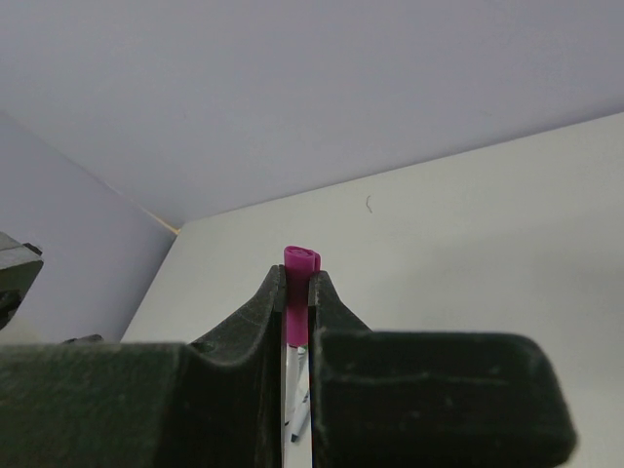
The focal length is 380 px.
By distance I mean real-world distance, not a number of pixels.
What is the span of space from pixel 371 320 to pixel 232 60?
1.161ft

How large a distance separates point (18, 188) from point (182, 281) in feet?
1.067

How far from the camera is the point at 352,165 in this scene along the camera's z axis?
1.868 ft

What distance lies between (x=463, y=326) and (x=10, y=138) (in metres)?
0.784

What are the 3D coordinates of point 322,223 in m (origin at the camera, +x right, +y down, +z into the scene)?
(0.004, -0.011, 0.570)

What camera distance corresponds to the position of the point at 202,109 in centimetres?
55.2

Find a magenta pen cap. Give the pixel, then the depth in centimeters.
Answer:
(300, 278), 14.8 centimeters

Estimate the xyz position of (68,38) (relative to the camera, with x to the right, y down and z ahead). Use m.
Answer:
(-0.333, -0.256, 0.503)

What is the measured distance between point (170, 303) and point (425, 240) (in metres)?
0.468

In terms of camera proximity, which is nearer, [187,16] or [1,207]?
[187,16]

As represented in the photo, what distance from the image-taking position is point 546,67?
389 mm

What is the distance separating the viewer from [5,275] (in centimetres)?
15.5

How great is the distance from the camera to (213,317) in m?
0.587

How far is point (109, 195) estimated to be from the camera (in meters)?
0.789

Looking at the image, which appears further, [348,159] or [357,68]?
[348,159]

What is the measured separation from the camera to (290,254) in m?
0.147

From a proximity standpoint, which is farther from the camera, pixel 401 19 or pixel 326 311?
pixel 401 19

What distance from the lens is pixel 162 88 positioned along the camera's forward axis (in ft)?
1.760
